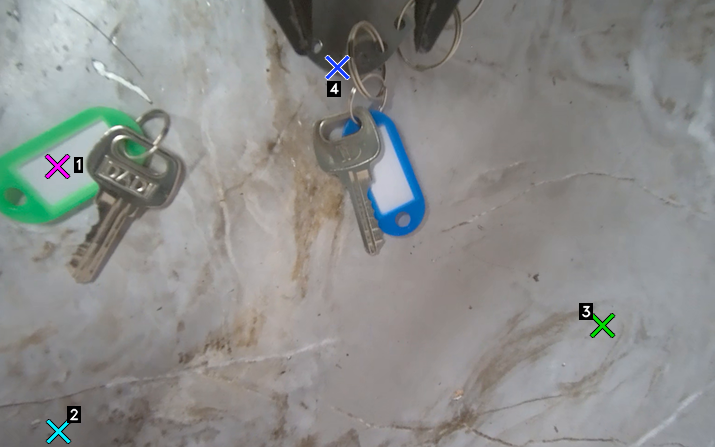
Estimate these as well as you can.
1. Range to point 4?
4.4 inches.
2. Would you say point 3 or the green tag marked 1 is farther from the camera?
Point 3.
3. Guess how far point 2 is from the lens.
4.8 inches.
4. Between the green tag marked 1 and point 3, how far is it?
9.5 inches.
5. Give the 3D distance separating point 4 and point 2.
6.5 inches.
